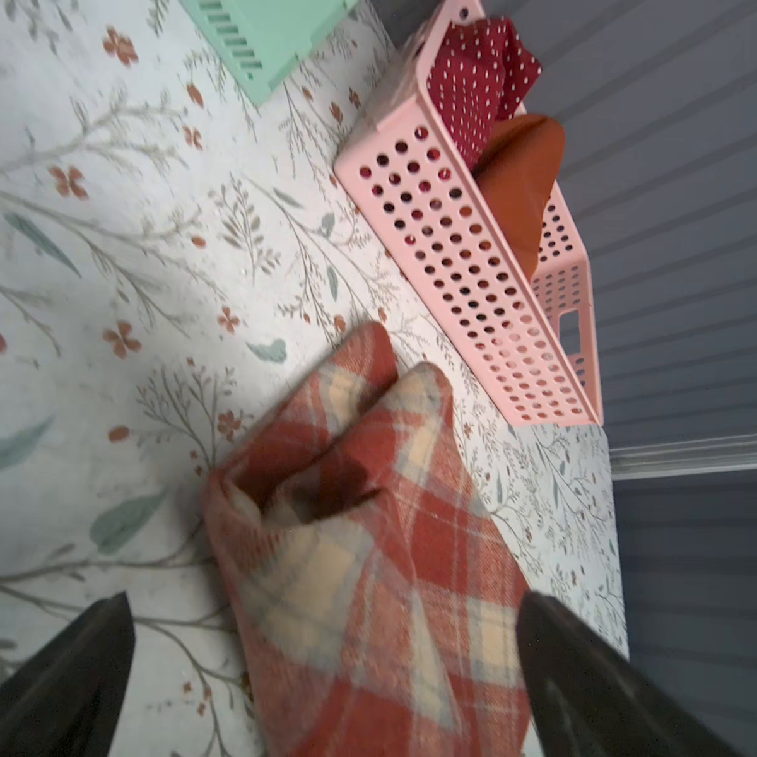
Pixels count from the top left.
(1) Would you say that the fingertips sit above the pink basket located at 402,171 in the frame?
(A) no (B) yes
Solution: (A) no
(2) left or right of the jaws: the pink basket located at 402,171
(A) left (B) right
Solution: (B) right
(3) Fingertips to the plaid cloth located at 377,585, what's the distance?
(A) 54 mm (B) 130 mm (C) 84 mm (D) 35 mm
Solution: (C) 84 mm
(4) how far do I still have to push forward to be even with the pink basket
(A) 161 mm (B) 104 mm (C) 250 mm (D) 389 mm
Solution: (C) 250 mm
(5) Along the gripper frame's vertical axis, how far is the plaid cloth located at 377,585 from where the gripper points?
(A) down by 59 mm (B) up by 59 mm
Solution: (A) down by 59 mm
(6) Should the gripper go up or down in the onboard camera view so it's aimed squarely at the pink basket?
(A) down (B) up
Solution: (B) up
